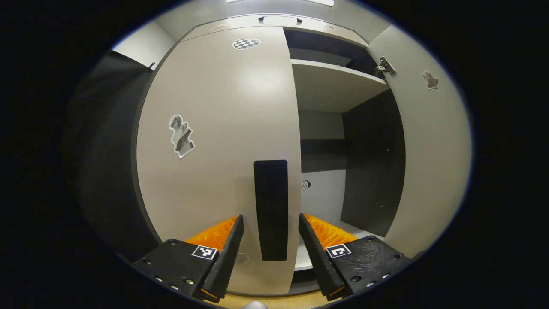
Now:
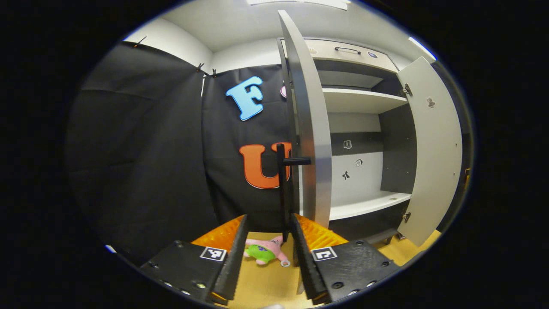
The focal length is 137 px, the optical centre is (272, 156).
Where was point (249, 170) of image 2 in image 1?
hidden
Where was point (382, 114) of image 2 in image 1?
[346, 114]
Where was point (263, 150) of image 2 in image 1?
hidden
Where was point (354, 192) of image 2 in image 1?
hidden
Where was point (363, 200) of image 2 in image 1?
hidden
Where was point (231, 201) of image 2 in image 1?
hidden
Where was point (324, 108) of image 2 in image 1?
moved
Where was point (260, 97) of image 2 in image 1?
hidden
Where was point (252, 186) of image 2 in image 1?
hidden
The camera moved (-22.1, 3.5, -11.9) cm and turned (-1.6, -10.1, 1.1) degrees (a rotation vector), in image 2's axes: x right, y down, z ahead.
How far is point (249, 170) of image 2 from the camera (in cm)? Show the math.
In image 1: hidden, so can't triangulate
Depth by eye ≈ 80.5 cm
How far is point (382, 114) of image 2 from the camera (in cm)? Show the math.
In image 1: (346, 114)
Lens distortion: too large to triangulate
Depth by eye ≈ 49.3 cm
